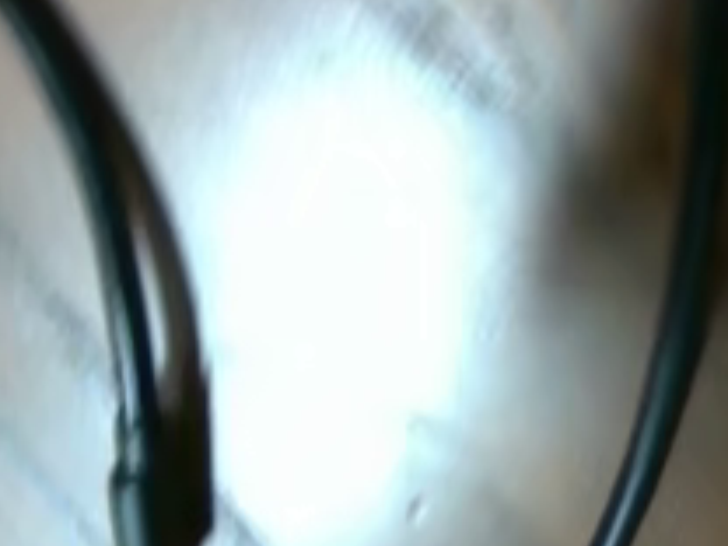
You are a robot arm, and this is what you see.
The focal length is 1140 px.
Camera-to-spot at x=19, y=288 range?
Roughly 15.1 centimeters

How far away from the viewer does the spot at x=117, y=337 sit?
Roughly 14.7 centimeters

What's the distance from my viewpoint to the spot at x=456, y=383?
Roughly 13.7 centimeters

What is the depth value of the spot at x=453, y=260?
Roughly 13.2 centimeters

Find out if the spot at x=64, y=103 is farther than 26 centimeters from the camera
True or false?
False

